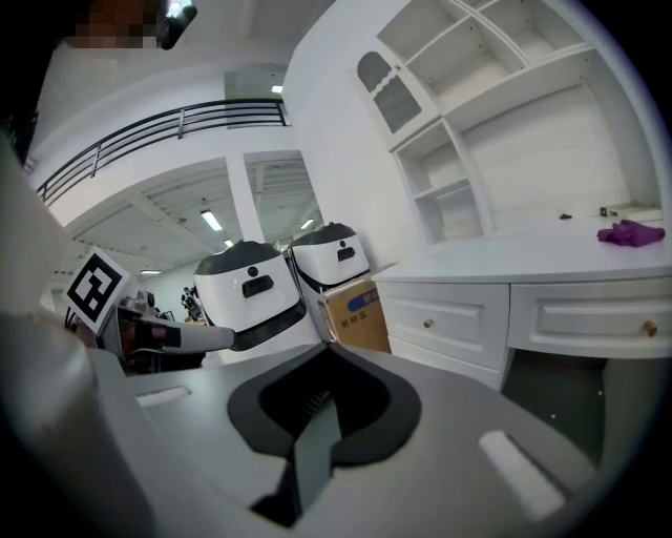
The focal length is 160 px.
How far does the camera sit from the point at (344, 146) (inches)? 46.7 inches.
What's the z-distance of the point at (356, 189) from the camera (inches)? 50.1 inches.
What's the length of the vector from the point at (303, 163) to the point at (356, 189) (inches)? 75.2 inches.
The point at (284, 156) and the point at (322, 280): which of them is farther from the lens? The point at (284, 156).
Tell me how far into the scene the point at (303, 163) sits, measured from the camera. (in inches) 100.9 inches.
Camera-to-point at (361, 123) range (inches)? 37.2 inches.
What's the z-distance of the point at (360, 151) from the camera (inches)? 42.2 inches.
